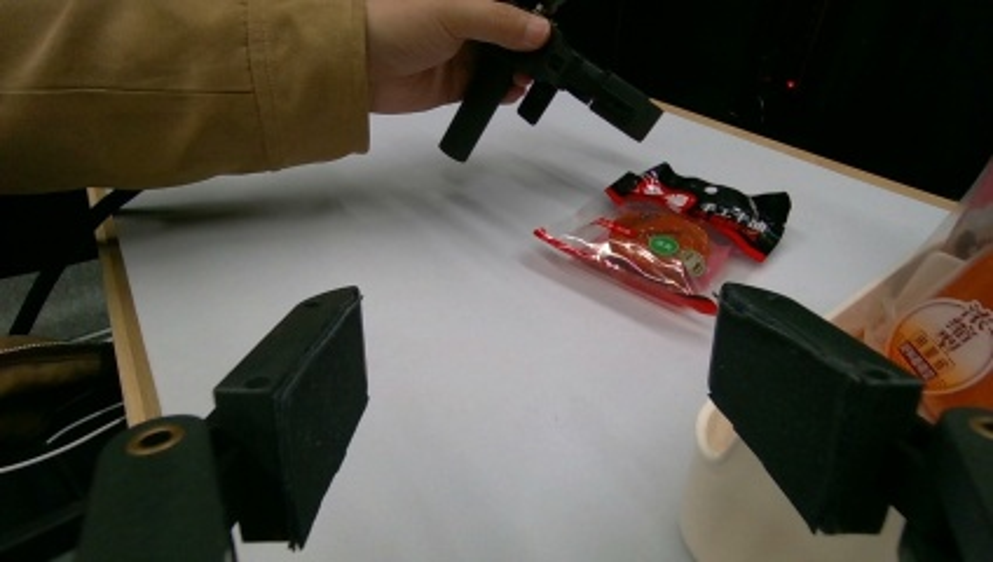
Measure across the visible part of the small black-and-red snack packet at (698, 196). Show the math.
True span ≈ 10.4 cm
Endpoints: (644, 174), (782, 231)
Span in the image = √((782 − 644)² + (231 − 174)²) = 149 px
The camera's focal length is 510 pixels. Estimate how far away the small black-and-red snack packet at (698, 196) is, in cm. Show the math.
Distance from the camera = focal length × true span / span in the image = 510 × 10.4 / 149 = 35.6 cm
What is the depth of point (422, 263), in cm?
31.6
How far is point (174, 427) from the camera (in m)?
0.06
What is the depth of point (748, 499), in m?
0.14
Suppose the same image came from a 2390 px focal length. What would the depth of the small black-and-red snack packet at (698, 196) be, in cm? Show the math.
Distance from the camera = focal length × true span / span in the image = 2390 × 10.4 / 149 = 166.8 cm
